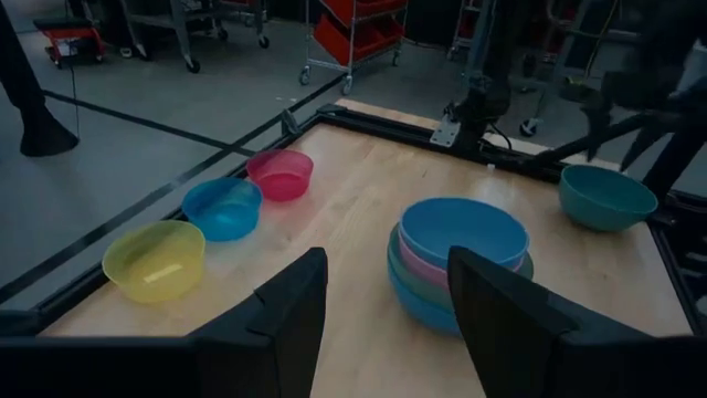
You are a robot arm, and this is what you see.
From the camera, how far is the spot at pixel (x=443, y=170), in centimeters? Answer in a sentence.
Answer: From where the picture was taken, the spot at pixel (x=443, y=170) is about 76.8cm away.
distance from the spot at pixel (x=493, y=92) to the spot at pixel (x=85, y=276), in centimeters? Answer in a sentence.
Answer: The segment joining the spot at pixel (x=493, y=92) and the spot at pixel (x=85, y=276) has a length of 73.8cm.
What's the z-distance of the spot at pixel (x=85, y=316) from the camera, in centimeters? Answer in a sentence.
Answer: In this image, the depth of the spot at pixel (x=85, y=316) is roughly 42.0cm.
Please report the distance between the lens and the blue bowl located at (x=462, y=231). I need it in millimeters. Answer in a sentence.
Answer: The camera sees the blue bowl located at (x=462, y=231) at a depth of 431mm.
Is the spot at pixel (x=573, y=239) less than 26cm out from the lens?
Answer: Nope.
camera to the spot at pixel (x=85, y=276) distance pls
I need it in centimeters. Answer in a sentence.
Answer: Along the camera's viewing axis, the spot at pixel (x=85, y=276) is 44.3cm out.
